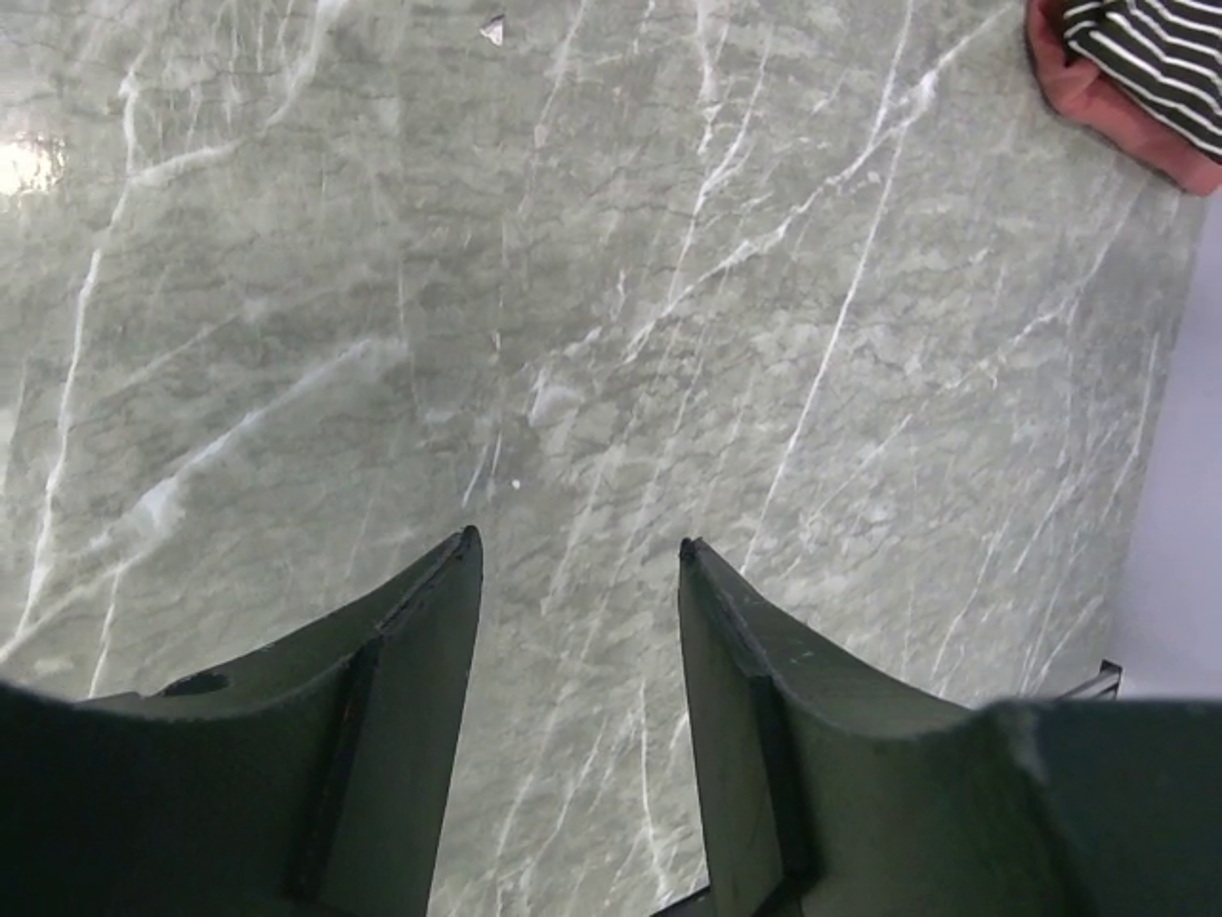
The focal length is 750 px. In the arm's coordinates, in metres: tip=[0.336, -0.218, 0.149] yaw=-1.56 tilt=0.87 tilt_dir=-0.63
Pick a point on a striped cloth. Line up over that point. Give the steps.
Striped cloth: pixel (1156, 46)
Where the gripper would land: (369, 441)
Gap right in the image ≈ 0.401 m
Gap up in the image ≈ 0.180 m
Image right, in the arm's axes = (cos(yaw), sin(yaw)) = (cos(-1.56), sin(-1.56)) = (0.011, -1.000)
Image up, in the arm's axes = (-sin(yaw), cos(yaw)) = (1.000, 0.011)
Move = gap right × image right + gap up × image up = 0.401 × (0.011, -1.000) + 0.180 × (1.000, 0.011) = (0.184, -0.399) m
Target = tip + move = (0.336, -0.218) + (0.184, -0.399) = (0.520, -0.617) m
Length of the move = √(0.184² + (-0.399)²) = 0.439 m
Lined up before moving (within 0.02 m)? 0.439 ≥ 0.02, so no
